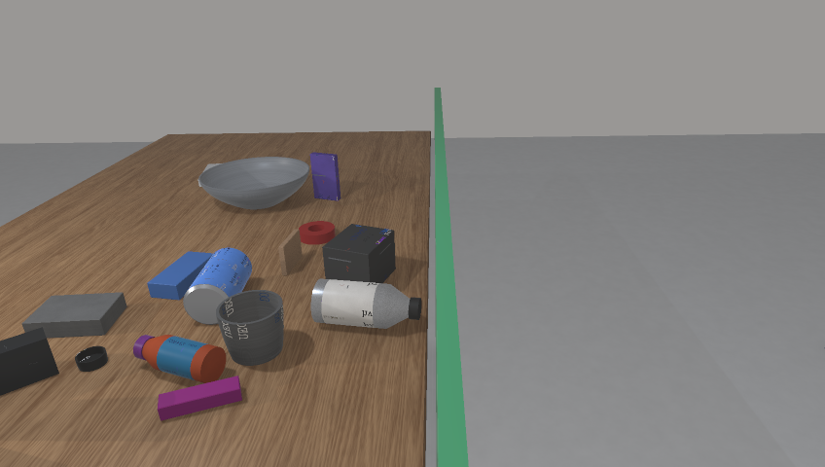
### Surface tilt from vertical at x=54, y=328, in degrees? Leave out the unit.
0

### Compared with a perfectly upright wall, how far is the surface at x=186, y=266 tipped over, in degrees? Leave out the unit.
90

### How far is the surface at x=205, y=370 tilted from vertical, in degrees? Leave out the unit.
1

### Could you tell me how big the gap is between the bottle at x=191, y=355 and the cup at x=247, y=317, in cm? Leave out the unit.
0.9

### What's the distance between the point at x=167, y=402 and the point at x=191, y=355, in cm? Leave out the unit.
5.8

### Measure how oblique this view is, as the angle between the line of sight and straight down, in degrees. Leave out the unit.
65

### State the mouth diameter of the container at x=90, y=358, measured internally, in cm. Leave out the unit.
3.2

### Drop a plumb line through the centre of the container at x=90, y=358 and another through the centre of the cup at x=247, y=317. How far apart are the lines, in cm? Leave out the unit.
20.5

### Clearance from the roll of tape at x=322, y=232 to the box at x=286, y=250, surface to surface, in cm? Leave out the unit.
4.8

